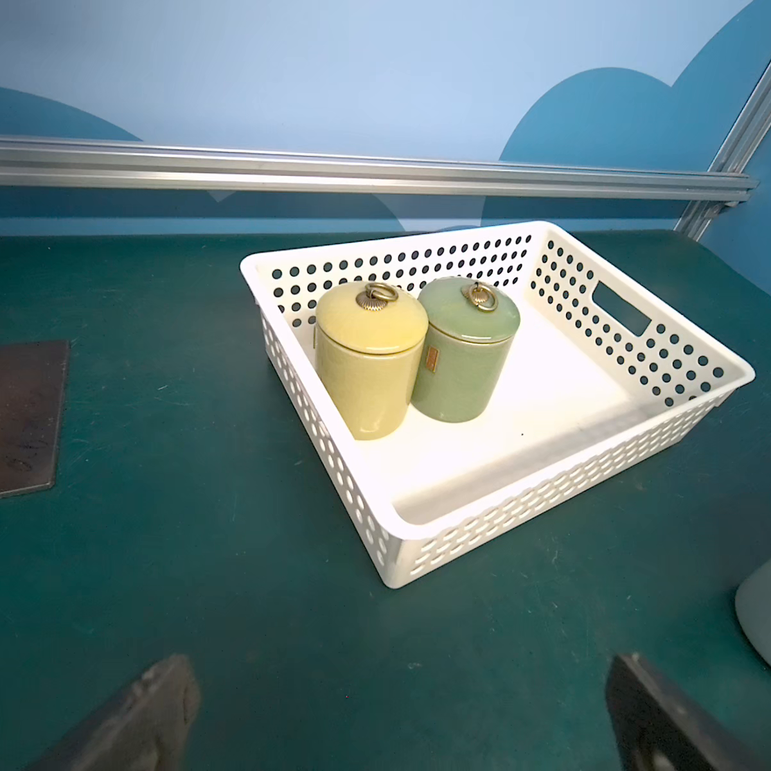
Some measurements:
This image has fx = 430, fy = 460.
Can you confirm the jaws are lined up with the white perforated basket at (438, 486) to within 4 cm? Answer yes or no.
No
Can you confirm the jaws are lined up with the green canister at (472, 311) to within 2.5 cm? Answer yes or no.
No
Can you confirm the jaws are lined up with the yellow canister at (369, 333) to within 5 cm? Answer yes or no.
Yes
